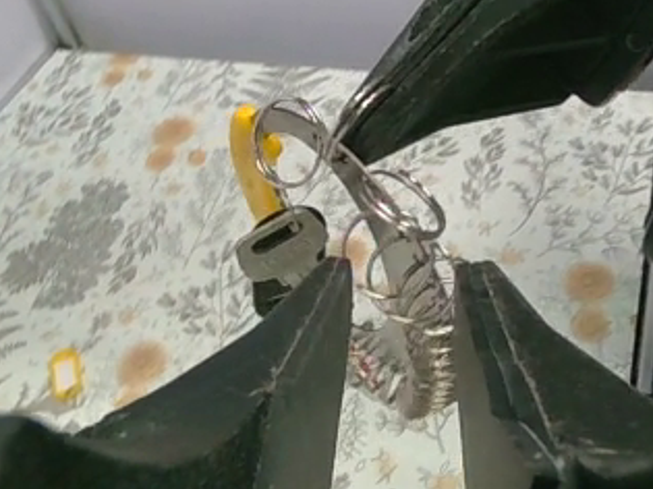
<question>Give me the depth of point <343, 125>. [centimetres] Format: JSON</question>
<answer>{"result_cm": 18.2}</answer>
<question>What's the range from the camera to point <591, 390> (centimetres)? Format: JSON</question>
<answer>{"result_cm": 8.4}</answer>
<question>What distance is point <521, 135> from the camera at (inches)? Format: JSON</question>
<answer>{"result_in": 29.0}</answer>
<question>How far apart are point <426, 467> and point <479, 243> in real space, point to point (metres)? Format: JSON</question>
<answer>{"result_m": 0.197}</answer>
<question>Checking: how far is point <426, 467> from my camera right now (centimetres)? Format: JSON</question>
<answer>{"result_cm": 55.3}</answer>
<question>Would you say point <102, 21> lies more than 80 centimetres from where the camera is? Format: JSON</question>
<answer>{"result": true}</answer>
